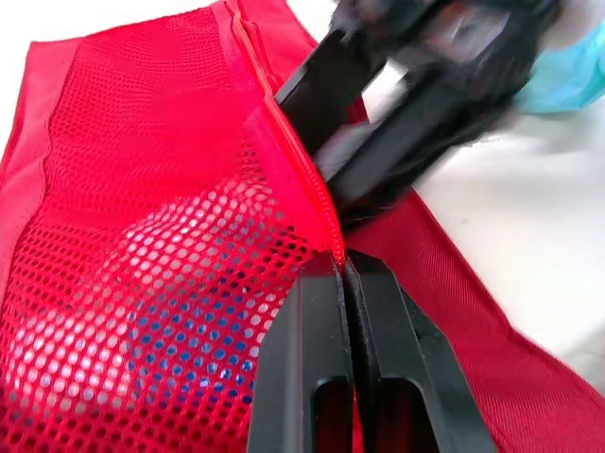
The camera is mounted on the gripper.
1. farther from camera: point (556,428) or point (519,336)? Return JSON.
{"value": "point (519,336)"}
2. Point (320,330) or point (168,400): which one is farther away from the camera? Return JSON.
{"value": "point (168,400)"}
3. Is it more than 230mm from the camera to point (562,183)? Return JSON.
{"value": false}
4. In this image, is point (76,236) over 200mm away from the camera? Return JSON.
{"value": false}
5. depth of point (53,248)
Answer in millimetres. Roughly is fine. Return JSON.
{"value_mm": 130}
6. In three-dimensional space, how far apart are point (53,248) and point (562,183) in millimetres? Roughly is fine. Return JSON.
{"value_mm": 216}
